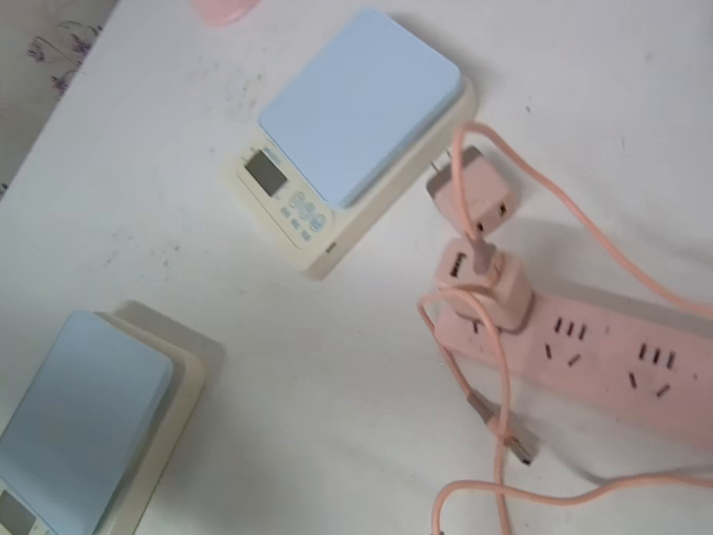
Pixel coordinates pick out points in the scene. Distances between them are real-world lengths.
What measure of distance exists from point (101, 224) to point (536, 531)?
462 millimetres

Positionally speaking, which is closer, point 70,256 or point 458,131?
point 458,131

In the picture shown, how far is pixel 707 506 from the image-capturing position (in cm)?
20.6

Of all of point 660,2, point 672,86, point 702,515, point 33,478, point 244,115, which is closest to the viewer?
point 702,515

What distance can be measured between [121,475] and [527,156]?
33.7 cm

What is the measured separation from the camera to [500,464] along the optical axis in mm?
253

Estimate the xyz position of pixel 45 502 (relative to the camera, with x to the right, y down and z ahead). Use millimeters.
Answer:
(-207, 150, 347)

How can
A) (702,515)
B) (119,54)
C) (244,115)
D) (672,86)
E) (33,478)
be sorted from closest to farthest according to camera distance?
(702,515) < (672,86) < (33,478) < (244,115) < (119,54)

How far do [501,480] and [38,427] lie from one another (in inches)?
13.11

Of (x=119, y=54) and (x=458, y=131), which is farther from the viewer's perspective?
(x=119, y=54)

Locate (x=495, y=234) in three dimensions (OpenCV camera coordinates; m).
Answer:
(0.094, -0.020, 0.318)

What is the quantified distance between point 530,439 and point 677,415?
77 millimetres

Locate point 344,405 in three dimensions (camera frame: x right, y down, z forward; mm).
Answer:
(-5, 84, 315)

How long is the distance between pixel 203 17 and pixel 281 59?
11.8 centimetres

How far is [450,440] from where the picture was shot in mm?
275

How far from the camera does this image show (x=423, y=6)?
1.439 ft

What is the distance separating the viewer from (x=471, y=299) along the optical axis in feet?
0.749

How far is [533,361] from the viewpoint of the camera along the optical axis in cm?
24.5

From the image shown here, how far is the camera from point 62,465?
1.160 ft

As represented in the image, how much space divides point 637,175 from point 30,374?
513mm

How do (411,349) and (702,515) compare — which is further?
(411,349)

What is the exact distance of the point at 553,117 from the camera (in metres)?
0.335

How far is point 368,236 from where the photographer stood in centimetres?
36.4
